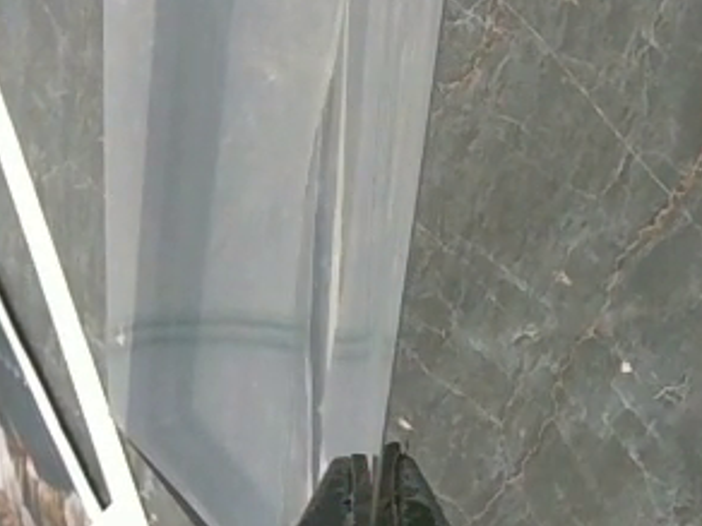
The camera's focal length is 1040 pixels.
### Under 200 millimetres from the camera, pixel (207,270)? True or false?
false

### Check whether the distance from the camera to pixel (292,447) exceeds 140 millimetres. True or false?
true

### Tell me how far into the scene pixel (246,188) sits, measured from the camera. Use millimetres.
It's about 328 millimetres away.

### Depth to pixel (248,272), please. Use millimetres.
Close to 333 millimetres.

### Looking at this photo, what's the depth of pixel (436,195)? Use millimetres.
The camera is 254 millimetres from pixel (436,195).

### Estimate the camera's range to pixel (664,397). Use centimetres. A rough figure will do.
Roughly 20 centimetres.

